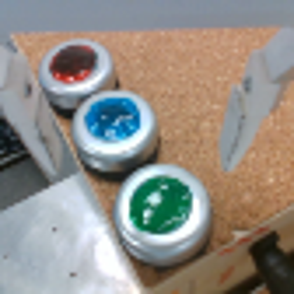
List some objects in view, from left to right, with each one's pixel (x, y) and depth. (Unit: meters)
red push button: [68, 64], 0.318 m
blue push button: [113, 120], 0.278 m
green push button: [162, 204], 0.241 m
black plastic part: [274, 267], 0.312 m

